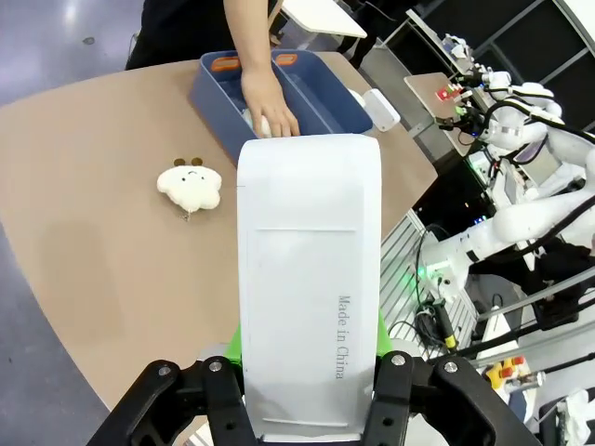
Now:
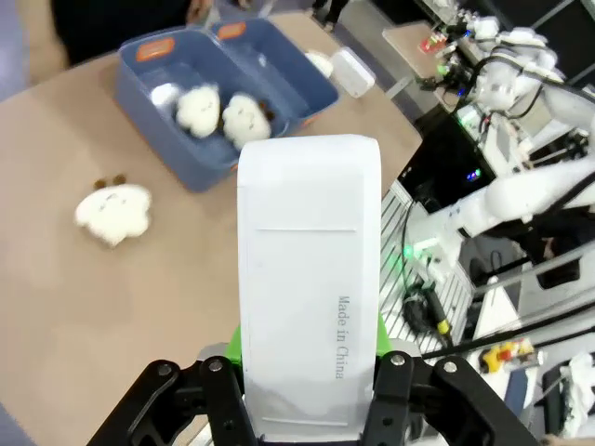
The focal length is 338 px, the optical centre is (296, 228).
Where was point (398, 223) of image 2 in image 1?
[413, 246]
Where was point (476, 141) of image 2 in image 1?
[485, 185]
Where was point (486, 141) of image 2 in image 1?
[494, 186]
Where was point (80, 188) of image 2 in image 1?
[160, 163]
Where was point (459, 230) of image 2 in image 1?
[468, 254]
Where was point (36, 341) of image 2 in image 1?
[105, 284]
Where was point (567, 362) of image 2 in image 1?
[563, 398]
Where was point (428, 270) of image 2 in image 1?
[438, 290]
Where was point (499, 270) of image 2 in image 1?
hidden
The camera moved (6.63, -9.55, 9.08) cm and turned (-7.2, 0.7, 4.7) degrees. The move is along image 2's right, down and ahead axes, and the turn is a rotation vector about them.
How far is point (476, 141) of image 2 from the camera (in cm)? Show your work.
Same point in image 1: (485, 185)
Lens distortion: too large to triangulate
Depth by eye: about 182.5 cm
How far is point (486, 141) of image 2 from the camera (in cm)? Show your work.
Same point in image 1: (494, 186)
Lens distortion: too large to triangulate
Depth by eye: about 191.0 cm
